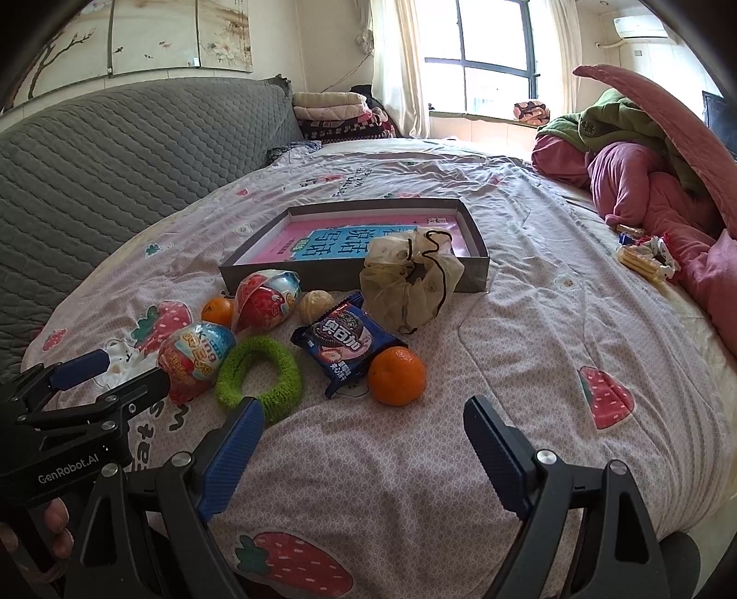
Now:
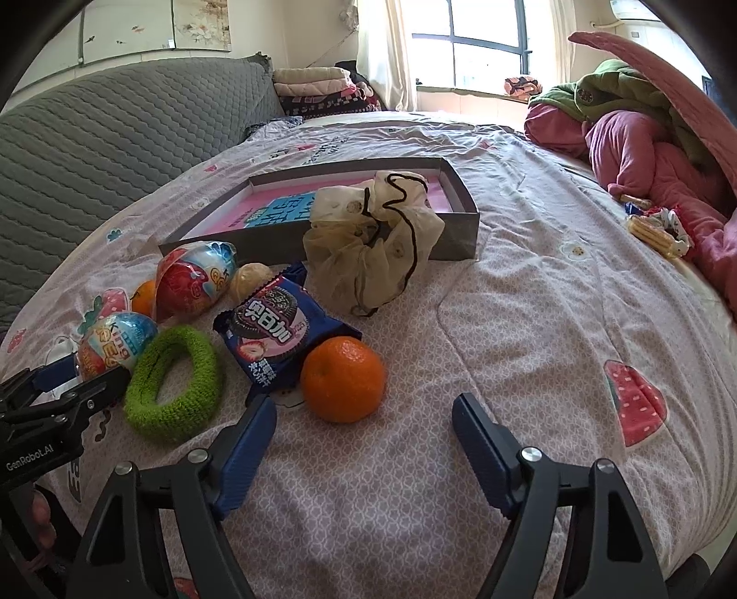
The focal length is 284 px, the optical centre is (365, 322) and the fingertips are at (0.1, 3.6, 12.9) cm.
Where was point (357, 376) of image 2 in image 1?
[411, 372]
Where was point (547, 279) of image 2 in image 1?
[539, 307]
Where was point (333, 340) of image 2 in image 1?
[392, 348]
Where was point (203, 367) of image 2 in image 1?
[290, 367]
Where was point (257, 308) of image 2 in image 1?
[332, 325]
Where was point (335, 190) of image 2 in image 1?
[385, 239]
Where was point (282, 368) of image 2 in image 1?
[354, 368]
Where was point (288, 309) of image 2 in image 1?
[356, 327]
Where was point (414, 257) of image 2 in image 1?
[444, 293]
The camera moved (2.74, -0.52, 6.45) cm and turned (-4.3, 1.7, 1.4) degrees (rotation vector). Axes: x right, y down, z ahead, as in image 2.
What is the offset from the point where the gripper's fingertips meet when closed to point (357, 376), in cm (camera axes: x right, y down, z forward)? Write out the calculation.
In image 1: (411, 372)
Lens distortion: small
Corrected for the turn = (411, 372) rotated by (4.3, -1.7, -1.4) degrees = (403, 349)
Shift in x = 403 - 357 = 46 px
Pixels from centre = 403 - 365 = 38 px
Depth = (focal length * move right - pixels from centre * move ahead) / shift = (284 * 2.74 - 38 * 6.45) / 46 = (778.16 - 245.1) / 46 = 533.06 / 46 = 11.6 cm
Right of the camera = (x - centre x) * depth / focal length = (357 - 365) * 11.6 / 284 = -0.3 cm
Down from the camera = (y - centre y) * depth / focal length = (376 - 322) * 11.6 / 284 = 2.2 cm
From the fingertips = (right, down, depth) - fingertips = (-0.3, 2.2, 11.6) - (0.1, 3.6, 12.9) = (-0.4, -1.4, -1.3) cm
Between the fingers? maybe
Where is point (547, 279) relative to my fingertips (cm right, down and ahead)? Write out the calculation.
In image 1: (539, 307)
Lens distortion: too large to triangulate
Depth: about 16.4 cm
Right of the camera: about 12.5 cm
Down from the camera: about -3.0 cm
From the fingertips = (right, down, depth) - fingertips = (12.5, -3.0, 16.4) - (0.1, 3.6, 12.9) = (12.4, -6.6, 3.5) cm
Between the fingers? no
